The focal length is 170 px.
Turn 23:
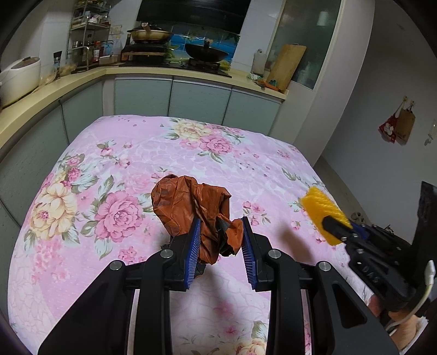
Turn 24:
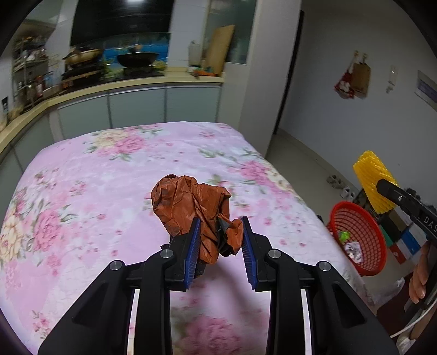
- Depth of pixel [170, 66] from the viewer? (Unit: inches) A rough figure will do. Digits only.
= 48
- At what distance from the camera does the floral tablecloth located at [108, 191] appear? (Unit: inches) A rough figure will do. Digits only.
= 10
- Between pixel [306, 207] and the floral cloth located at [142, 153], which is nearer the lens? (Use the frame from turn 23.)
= pixel [306, 207]
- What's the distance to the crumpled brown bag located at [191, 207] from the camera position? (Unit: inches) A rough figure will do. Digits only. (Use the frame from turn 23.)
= 5
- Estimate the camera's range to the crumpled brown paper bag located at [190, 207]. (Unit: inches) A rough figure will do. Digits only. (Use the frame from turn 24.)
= 4
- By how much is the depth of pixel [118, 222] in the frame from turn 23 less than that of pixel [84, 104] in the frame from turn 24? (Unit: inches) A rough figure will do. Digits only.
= 19
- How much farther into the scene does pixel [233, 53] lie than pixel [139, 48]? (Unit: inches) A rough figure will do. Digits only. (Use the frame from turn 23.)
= 17
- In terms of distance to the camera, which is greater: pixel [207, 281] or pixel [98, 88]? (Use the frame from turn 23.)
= pixel [98, 88]
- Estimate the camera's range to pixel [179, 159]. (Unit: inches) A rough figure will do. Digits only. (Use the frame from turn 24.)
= 13
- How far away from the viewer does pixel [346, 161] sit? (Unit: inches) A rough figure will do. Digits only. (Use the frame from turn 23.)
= 70
